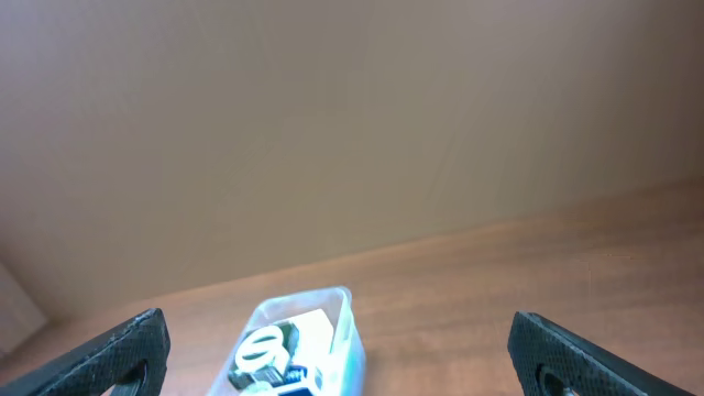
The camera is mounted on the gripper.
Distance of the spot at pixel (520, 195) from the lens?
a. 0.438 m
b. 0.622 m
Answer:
b.
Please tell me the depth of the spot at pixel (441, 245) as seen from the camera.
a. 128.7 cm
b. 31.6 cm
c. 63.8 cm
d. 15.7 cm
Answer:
c.
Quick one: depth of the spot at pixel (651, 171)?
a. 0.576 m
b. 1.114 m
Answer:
a.
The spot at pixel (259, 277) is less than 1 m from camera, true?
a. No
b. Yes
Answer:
b.
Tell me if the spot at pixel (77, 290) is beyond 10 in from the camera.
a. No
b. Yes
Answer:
b.
